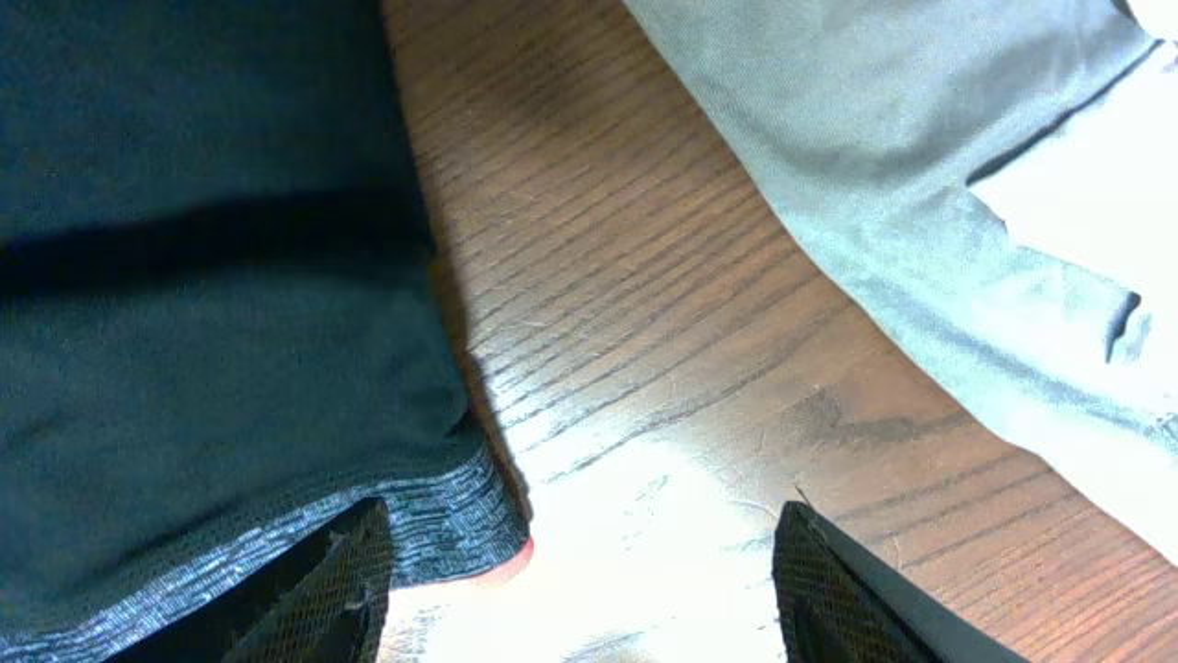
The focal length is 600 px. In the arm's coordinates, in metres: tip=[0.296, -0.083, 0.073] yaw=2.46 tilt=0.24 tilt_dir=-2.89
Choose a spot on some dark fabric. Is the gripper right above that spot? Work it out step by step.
Dark fabric: at (230, 383)
Spot straight below the gripper: (543, 378)
Error right in the picture ≈ -0.086 m
Error up in the picture ≈ 0.003 m
Picture right, in the arm's axes = (cos(yaw), sin(yaw)) = (cos(2.46), sin(2.46)) = (-0.777, 0.630)
Picture up, in the arm's axes = (-sin(yaw), cos(yaw)) = (-0.630, -0.777)
Move = error right × picture right + error up × picture up = -0.086 × (-0.777, 0.630) + 0.003 × (-0.630, -0.777) = (0.065, -0.057) m
New position = tip + move = (0.296, -0.083) + (0.065, -0.057) = (0.361, -0.140) m
Distance to move = √(0.065² + (-0.057)²) = 0.086 m
Lined up (within 0.02 m)? 0.086 ≥ 0.02, so no
